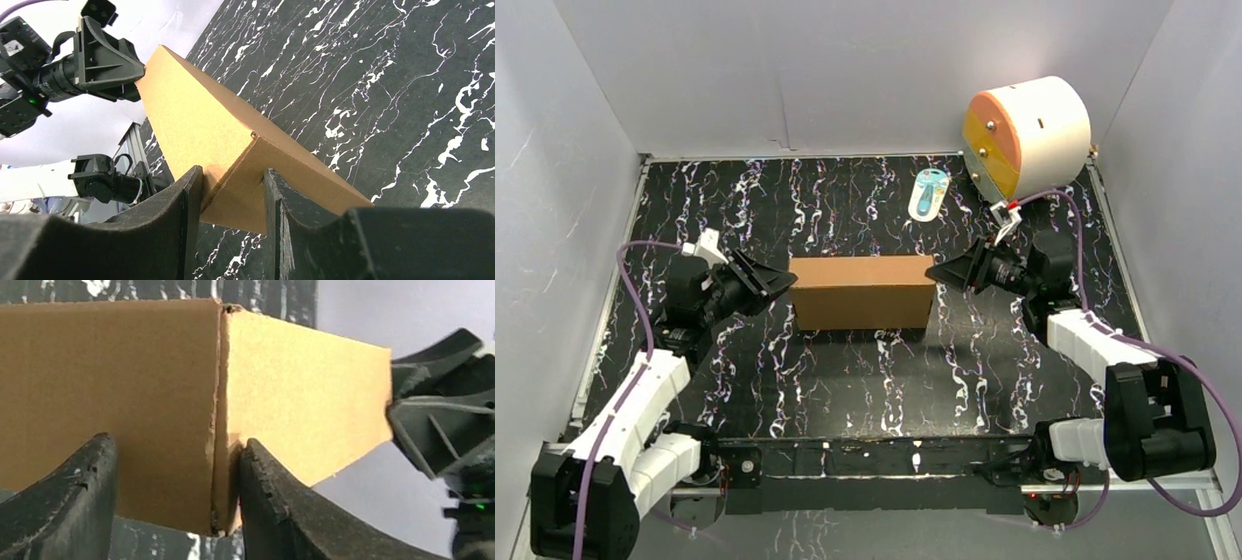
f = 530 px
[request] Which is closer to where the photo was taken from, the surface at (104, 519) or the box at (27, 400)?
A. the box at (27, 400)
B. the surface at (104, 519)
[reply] B
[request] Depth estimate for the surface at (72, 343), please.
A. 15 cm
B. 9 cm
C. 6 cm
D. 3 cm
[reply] A
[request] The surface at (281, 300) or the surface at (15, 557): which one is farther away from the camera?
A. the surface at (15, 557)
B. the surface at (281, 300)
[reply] B
